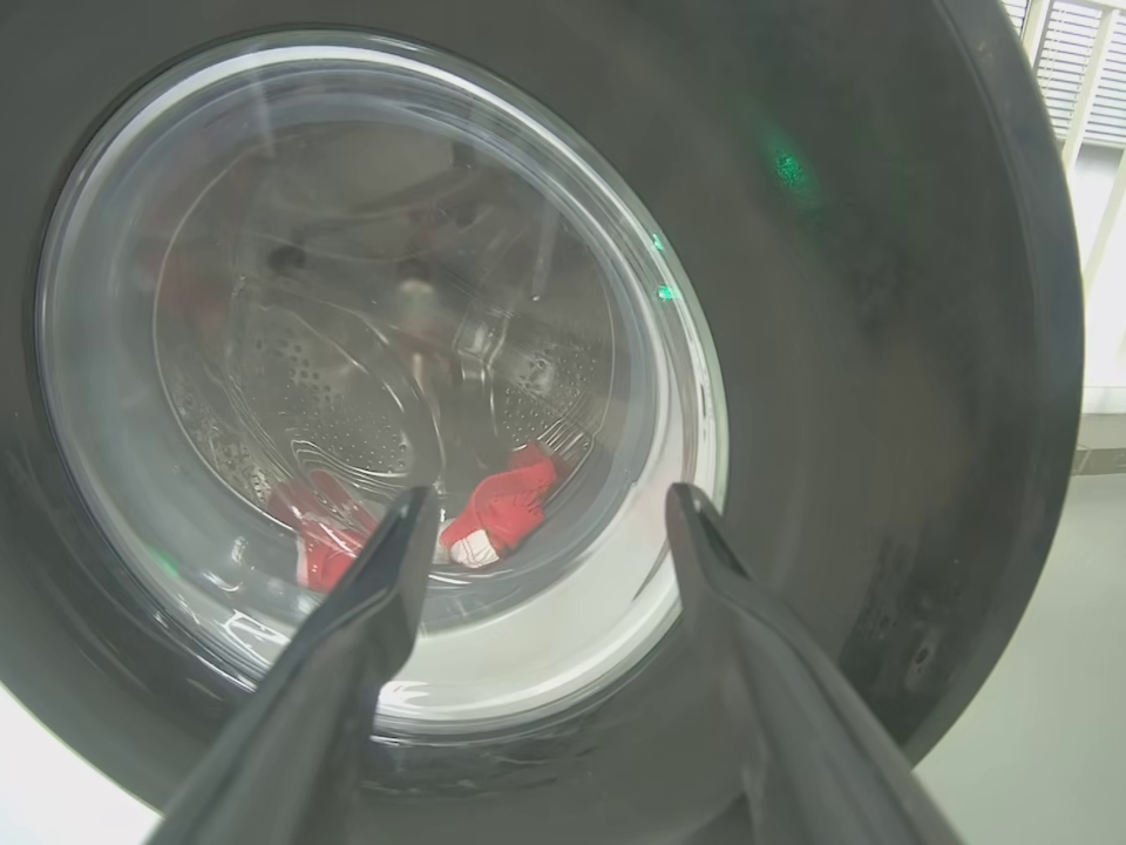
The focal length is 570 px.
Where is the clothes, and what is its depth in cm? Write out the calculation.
Location: (503, 506)
Opposite edges: (477, 486), (527, 536)
Size in pixels = √((527 − 477)² + (536 − 486)²) = 71 px
Physical size ≈ 5.1 cm
Distance = focal length × physical size / size in pixels = 570 × 5.1 / 71 = 40.9 cm
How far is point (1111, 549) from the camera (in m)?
1.111
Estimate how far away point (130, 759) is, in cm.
30.8
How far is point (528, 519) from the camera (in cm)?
40.4
